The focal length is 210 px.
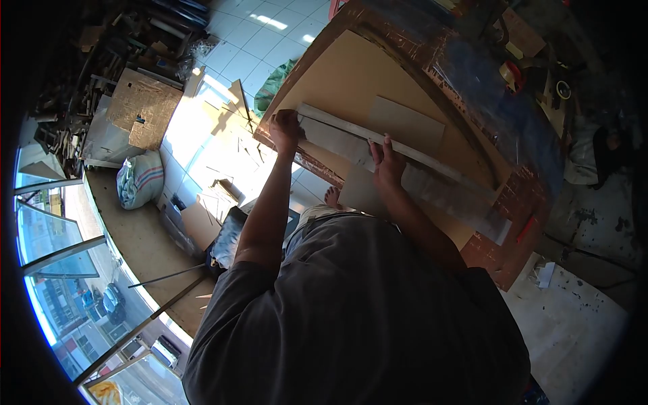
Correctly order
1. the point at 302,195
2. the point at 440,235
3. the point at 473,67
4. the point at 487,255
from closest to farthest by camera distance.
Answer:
the point at 440,235 → the point at 473,67 → the point at 487,255 → the point at 302,195

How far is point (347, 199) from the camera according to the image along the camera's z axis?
1.932 ft

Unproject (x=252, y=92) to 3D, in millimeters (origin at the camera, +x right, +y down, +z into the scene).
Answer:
(-638, -842, 1438)

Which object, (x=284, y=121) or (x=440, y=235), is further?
(x=284, y=121)

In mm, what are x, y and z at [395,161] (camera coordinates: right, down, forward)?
(159, -90, 500)

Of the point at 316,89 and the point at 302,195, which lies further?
the point at 302,195

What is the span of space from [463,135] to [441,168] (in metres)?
0.199

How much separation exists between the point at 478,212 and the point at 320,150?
0.560 metres

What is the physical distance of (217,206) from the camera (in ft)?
5.008

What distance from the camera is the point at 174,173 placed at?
1.631 metres

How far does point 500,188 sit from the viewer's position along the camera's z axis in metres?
0.556

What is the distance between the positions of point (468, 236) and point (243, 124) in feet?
5.421

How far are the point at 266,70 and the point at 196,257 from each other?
1824 mm

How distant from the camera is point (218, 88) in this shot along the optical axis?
4.850ft

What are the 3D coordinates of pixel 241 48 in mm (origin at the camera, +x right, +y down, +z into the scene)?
(-851, -1400, 1447)

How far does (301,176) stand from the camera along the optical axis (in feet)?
5.023

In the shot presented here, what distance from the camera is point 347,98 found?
0.560m

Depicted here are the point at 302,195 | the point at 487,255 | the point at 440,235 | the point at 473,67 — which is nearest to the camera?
the point at 440,235

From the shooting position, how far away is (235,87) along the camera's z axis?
1.469 metres

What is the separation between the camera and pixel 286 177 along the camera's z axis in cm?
50.1

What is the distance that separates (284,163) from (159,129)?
2.004 m

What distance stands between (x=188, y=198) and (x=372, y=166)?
1.802 m

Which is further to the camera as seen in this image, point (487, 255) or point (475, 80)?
point (487, 255)
